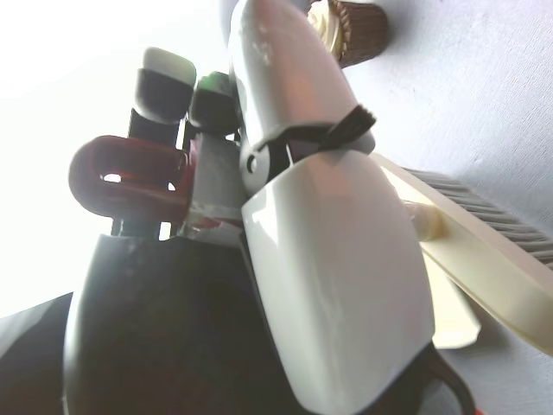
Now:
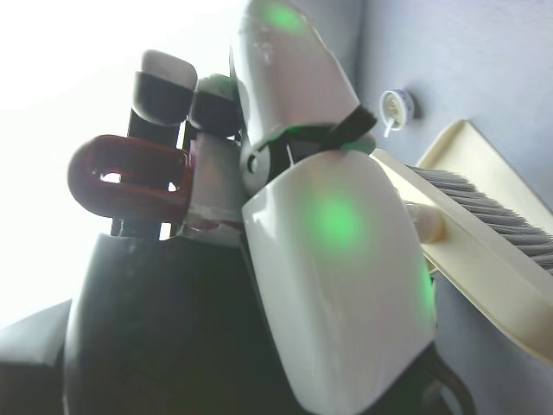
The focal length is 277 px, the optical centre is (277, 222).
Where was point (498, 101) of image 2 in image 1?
[400, 156]
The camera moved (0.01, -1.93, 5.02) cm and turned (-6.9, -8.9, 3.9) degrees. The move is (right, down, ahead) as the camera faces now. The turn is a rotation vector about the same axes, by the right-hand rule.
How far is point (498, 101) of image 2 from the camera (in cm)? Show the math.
In image 1: (400, 156)
Lens distortion: too large to triangulate
Estimated depth ≈ 17.1 cm
